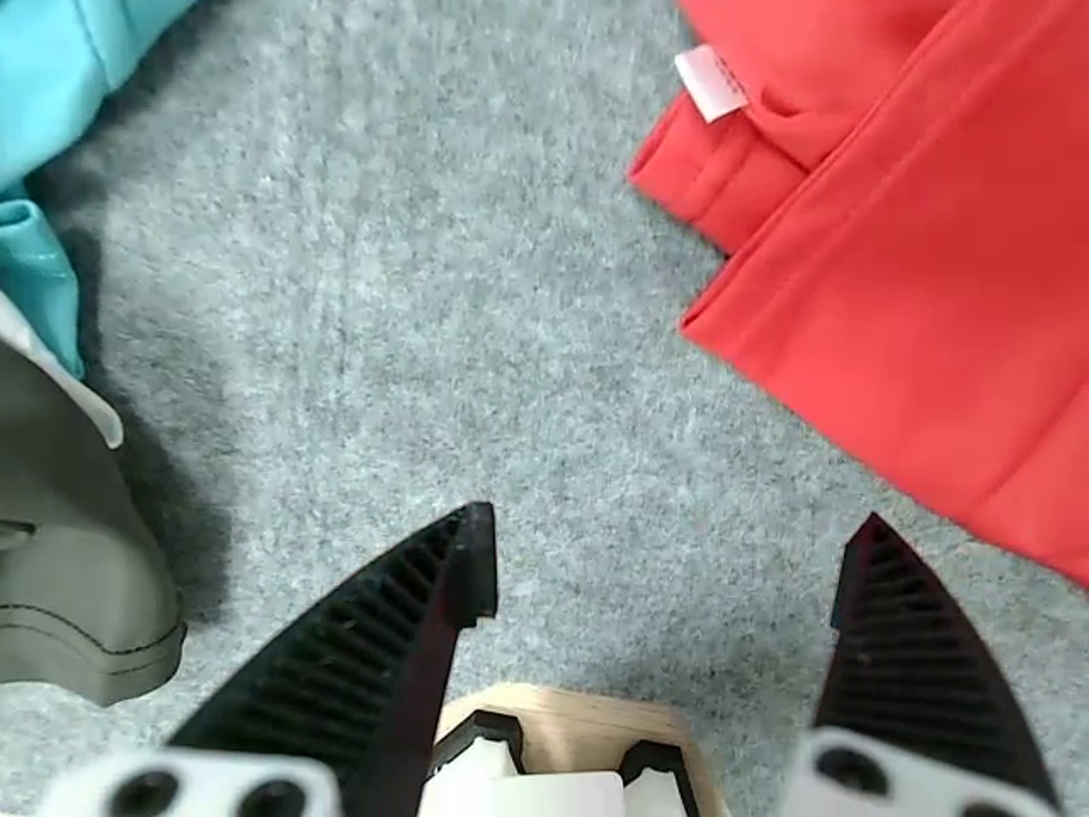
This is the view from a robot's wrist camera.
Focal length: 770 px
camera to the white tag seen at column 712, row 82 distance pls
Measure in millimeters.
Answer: Approx. 167 mm.
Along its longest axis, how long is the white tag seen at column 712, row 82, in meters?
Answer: Approx. 0.016 m.
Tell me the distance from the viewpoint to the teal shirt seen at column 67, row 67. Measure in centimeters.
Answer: Approx. 15.1 cm.
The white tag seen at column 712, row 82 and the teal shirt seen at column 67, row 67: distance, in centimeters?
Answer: Approx. 13.0 cm.
